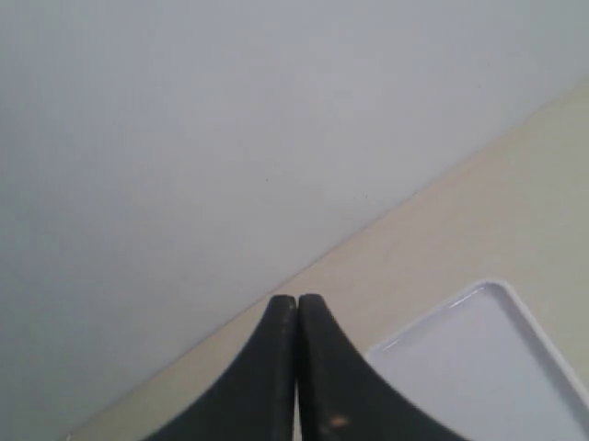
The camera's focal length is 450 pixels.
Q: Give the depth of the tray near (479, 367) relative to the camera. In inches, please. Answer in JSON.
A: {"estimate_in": 16.0}
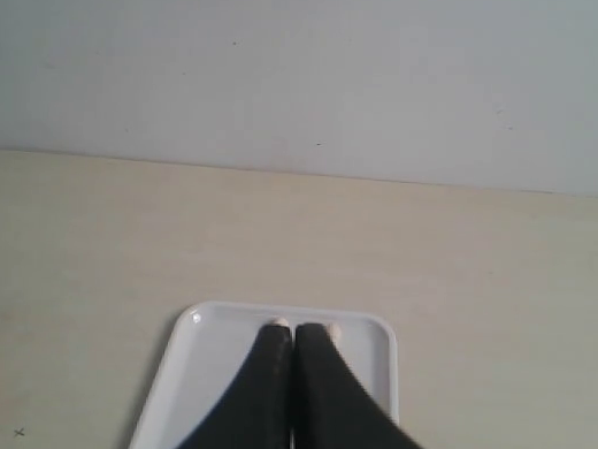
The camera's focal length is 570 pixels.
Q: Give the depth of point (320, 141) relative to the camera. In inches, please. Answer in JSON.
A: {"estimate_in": 26.0}
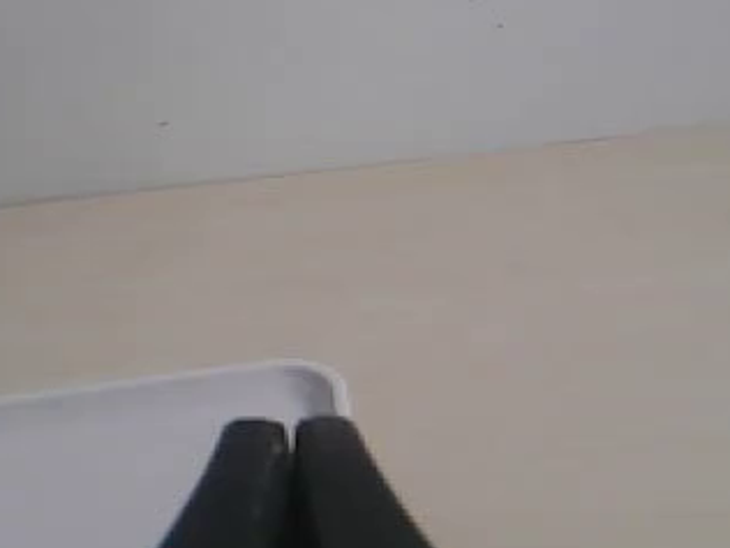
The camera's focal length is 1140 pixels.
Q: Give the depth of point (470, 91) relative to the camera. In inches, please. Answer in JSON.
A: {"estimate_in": 26.6}
